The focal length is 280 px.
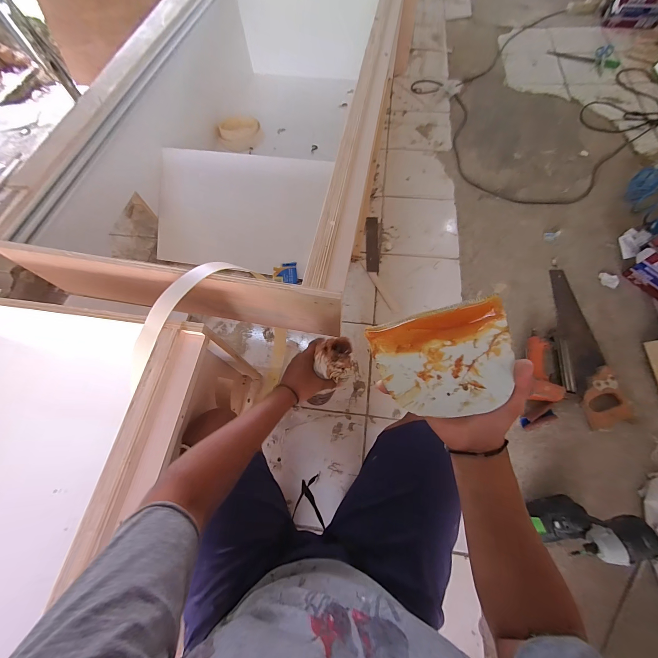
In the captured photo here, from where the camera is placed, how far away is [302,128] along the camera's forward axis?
1394mm

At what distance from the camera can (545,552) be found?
0.306 m

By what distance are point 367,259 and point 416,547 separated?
34.37 inches

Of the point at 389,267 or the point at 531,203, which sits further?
the point at 531,203

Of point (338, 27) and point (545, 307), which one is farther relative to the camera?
point (338, 27)

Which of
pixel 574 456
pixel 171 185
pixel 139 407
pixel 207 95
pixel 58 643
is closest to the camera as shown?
pixel 58 643

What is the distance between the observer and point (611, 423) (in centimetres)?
77.7

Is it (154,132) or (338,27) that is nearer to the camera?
(154,132)

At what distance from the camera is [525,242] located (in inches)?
42.16

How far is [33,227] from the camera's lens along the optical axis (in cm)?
69.0

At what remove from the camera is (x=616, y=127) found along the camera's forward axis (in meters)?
1.345

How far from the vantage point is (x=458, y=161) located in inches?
49.83

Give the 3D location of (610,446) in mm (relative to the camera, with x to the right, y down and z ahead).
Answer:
(775, 323, 764)

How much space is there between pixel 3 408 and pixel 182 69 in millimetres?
1370

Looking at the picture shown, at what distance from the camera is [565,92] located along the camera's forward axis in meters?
1.506

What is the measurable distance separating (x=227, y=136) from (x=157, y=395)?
1.365m

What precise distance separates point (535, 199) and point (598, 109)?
79.9cm

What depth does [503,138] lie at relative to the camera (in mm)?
1313

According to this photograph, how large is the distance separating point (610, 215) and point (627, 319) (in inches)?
19.03

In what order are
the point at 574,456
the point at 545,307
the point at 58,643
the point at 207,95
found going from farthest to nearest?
the point at 207,95 > the point at 545,307 > the point at 574,456 > the point at 58,643

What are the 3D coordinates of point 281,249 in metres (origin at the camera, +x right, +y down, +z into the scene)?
(-0.215, -0.355, 1.239)

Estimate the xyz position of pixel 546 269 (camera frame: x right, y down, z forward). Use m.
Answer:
(0.790, -0.216, 1.007)

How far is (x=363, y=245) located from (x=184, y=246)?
729 millimetres
